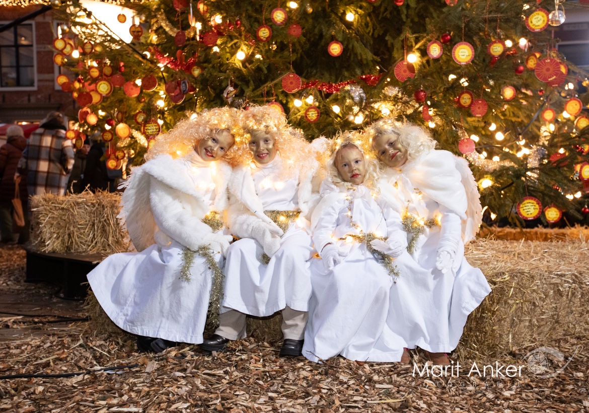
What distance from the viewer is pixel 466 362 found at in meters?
3.48

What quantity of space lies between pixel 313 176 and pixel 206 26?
6.85ft

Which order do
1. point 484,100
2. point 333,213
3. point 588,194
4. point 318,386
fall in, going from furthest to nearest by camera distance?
point 588,194 > point 484,100 > point 333,213 > point 318,386

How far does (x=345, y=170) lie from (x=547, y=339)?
1.82m

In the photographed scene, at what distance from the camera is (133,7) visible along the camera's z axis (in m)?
5.76

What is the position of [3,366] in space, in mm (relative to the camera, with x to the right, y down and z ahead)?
(-1777, 975, 3346)

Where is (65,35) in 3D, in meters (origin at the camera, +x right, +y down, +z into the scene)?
(-2.73, -2.04, 6.54)

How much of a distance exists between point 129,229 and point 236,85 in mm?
1873

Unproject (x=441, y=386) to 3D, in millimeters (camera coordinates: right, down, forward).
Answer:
(830, 1015, 3100)

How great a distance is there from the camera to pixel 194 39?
5.64m

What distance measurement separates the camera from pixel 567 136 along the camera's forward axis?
17.1ft

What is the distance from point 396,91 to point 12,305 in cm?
415

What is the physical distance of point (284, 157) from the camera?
410cm

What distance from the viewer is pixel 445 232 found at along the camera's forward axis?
11.9ft

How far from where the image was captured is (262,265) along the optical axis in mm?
3594

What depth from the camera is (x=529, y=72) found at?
5297 millimetres

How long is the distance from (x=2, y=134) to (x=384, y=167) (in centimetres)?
826

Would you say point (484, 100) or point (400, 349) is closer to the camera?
point (400, 349)

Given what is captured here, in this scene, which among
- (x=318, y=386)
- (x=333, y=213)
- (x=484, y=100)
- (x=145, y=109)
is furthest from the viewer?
(x=145, y=109)

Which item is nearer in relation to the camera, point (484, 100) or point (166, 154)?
point (166, 154)

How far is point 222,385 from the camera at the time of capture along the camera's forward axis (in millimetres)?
3021

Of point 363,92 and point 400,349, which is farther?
point 363,92

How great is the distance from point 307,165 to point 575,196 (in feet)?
13.0
